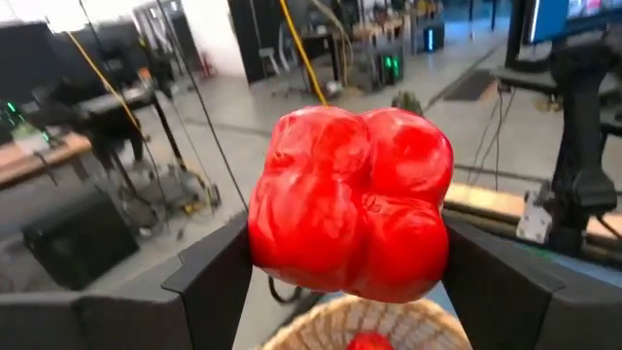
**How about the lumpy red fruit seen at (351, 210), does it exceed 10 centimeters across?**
no

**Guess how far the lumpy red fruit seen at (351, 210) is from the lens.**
I'd say 8.5 centimeters.

